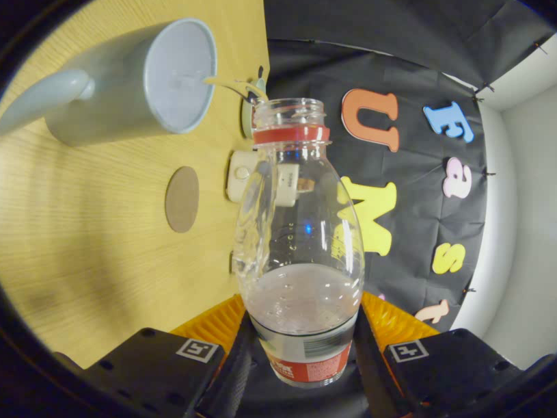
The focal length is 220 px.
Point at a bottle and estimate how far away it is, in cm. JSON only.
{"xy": [299, 237], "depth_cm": 8.6}
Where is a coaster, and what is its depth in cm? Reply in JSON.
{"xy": [182, 199], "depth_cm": 28.8}
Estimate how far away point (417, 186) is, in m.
1.000
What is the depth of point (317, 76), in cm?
86.3
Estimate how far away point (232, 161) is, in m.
0.469
